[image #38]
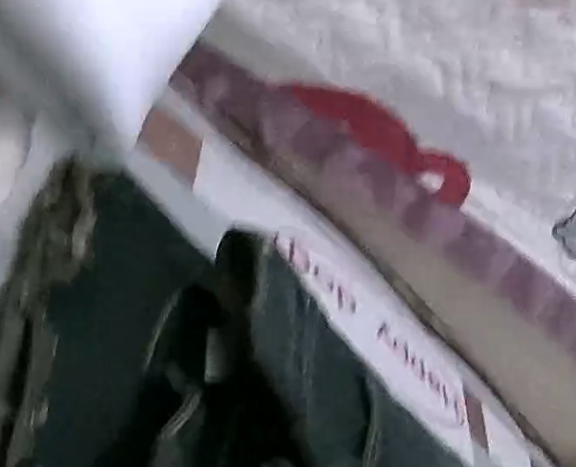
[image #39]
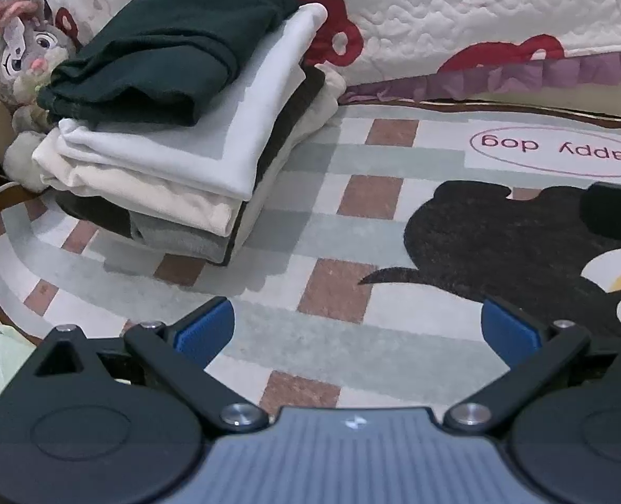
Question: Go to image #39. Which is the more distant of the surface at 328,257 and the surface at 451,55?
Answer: the surface at 451,55

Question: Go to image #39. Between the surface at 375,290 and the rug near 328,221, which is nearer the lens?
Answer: the surface at 375,290

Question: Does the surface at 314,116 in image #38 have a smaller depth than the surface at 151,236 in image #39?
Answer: no

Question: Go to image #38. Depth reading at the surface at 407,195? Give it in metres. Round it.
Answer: approximately 0.57 m

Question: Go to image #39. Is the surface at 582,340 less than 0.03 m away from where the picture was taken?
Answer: no

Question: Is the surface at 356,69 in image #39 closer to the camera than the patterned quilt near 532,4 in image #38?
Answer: no

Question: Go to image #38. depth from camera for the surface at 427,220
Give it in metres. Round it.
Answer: approximately 0.59 m

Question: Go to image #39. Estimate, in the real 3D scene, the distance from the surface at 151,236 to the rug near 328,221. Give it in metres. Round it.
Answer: approximately 0.20 m

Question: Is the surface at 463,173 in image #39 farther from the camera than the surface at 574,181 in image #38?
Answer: no

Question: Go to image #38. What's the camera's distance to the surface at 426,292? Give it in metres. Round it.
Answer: approximately 0.64 m

